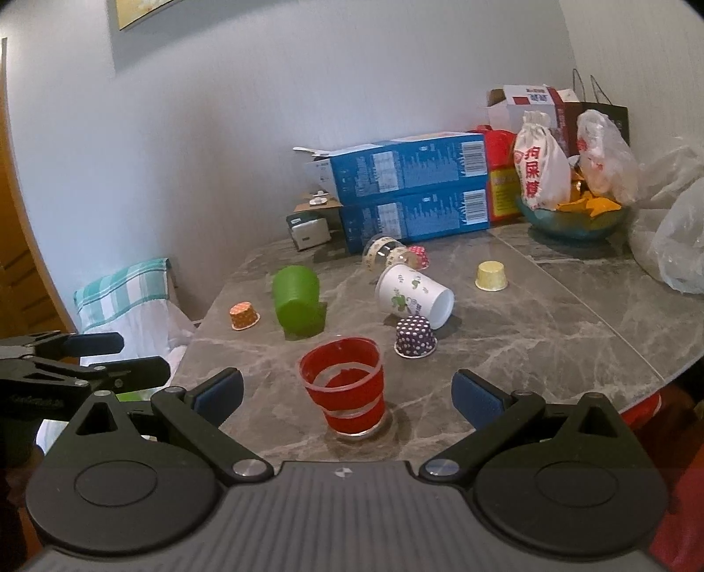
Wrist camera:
Looking at this photo, what's the depth of the spot at pixel 89,254? Roughly is fine.
Answer:
~89 centimetres.
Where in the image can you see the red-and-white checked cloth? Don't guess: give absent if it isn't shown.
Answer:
absent
What distance separates the green cup from the camera? Roughly is fine. Don't guess: give absent if it isn't shown.
Answer:
~44 centimetres.
i need the depth for the bowl
Roughly is fine. Don't guess: give absent if it isn't shown.
Answer:
~45 centimetres.
